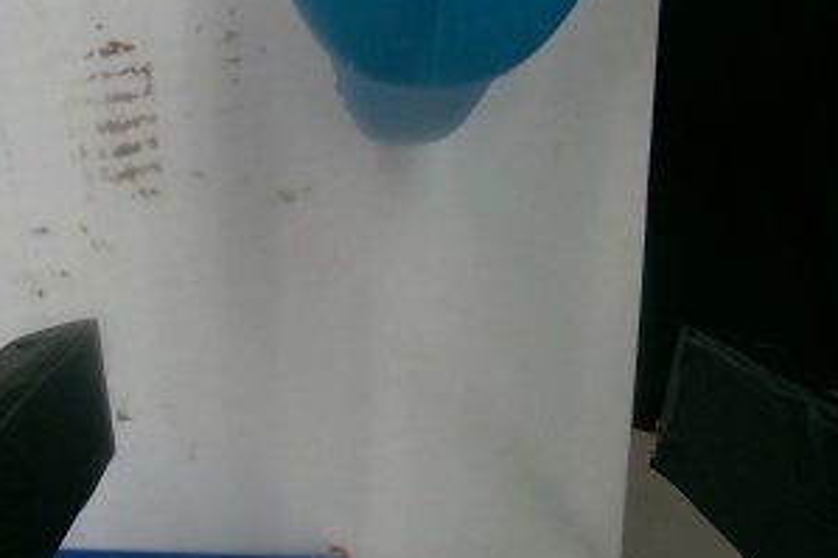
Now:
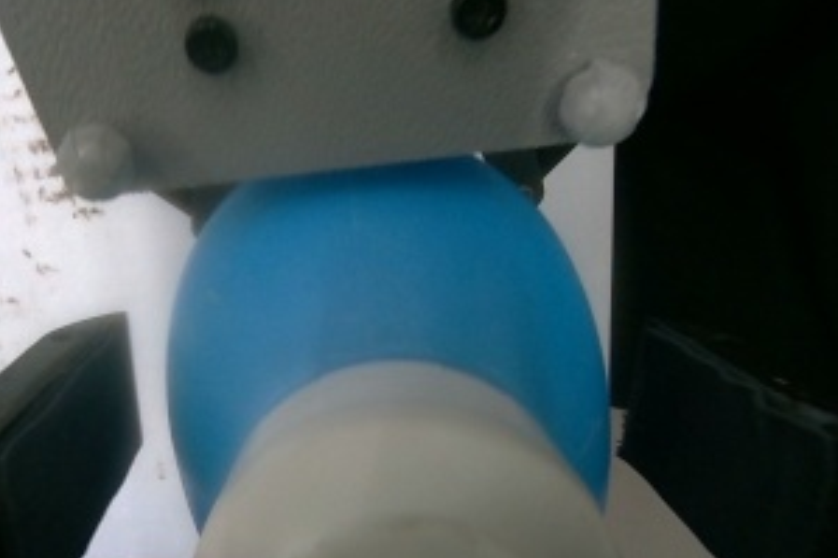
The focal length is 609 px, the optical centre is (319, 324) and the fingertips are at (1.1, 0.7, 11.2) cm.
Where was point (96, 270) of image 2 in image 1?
[149, 249]
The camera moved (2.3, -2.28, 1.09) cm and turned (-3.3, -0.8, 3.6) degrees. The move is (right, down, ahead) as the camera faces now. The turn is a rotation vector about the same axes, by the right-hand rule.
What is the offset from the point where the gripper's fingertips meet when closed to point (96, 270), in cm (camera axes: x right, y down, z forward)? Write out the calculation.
Match in image 1: (149, 249)
Lens distortion: small
Corrected for the turn = (149, 249) rotated by (3.3, 0.8, -3.6) degrees = (151, 224)
Shift in x = 151 - 96 = 55 px
Pixels from centre = 151 - 319 = -168 px
Depth = (focal length * move right - pixels from centre * move ahead) / shift = (609 * 2.3 - (-168) * 1.09) / 55 = (1400.7 - (-183.12)) / 55 = 1583.82 / 55 = 28.8 cm
Right of the camera = (x - centre x) * depth / focal length = (96 - 319) * 28.8 / 609 = -10.5 cm
Down from the camera = (y - centre y) * depth / focal length = (270 - 324) * 28.8 / 609 = -2.6 cm
Offset = (right, down, depth) - fingertips = (-10.5, -2.6, 28.8) - (1.1, 0.7, 11.2) = (-11.6, -3.3, 17.6) cm
If I closed now, would that point be between the fingertips? no
